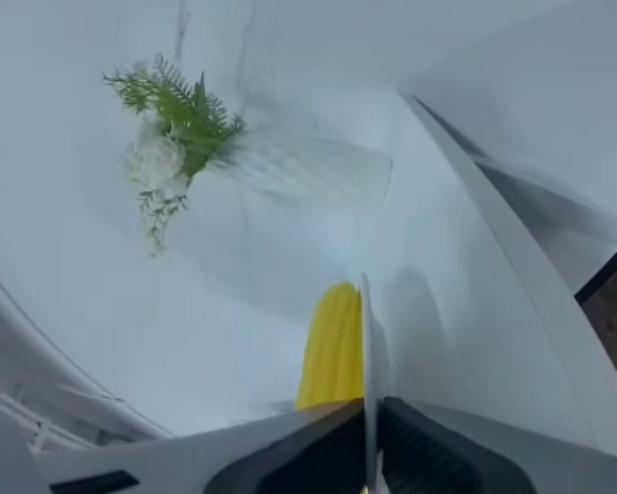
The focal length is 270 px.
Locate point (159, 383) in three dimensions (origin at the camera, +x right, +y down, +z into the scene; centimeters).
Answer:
(-82.2, 69.7, 130.4)

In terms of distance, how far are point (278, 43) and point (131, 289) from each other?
744 millimetres

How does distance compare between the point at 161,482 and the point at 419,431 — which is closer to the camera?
the point at 161,482

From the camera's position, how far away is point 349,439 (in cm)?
8.4

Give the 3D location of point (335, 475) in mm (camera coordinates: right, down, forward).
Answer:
(5, 81, 77)

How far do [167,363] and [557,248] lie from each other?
1.458 meters

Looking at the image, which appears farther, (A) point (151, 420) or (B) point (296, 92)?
(A) point (151, 420)

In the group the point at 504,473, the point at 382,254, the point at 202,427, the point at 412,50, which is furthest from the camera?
the point at 202,427

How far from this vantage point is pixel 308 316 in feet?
2.326

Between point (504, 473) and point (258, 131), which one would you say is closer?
point (504, 473)

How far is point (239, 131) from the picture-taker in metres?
0.296

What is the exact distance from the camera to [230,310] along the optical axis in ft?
2.443

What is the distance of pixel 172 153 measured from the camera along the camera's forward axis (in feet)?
0.832

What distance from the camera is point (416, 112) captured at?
251 millimetres

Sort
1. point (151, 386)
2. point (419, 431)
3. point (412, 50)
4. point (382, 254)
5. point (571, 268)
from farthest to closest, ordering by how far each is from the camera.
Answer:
point (151, 386) > point (571, 268) > point (412, 50) > point (382, 254) > point (419, 431)

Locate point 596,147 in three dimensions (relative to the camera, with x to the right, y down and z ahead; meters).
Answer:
(0.500, -0.198, 0.295)

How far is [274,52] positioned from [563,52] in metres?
0.416

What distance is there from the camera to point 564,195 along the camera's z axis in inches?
14.39

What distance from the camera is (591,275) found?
0.472 metres

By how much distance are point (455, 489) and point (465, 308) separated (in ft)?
0.255

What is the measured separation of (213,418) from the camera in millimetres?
1678

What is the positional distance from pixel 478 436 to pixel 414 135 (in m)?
0.239

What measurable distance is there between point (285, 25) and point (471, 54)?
251 millimetres
